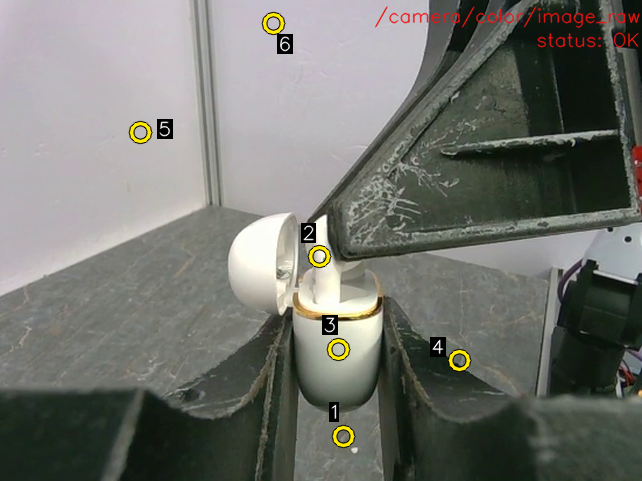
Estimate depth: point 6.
It's roughly 859 mm from the lens.
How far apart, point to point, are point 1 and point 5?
Around 674 mm, point to point.
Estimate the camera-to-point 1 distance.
About 439 mm from the camera.
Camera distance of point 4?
Maybe 548 mm.
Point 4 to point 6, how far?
approx 682 mm
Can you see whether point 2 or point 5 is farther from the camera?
Point 5 is further.
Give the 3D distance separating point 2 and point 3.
Straight line: 22 mm.
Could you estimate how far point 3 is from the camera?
Looks like 104 mm.
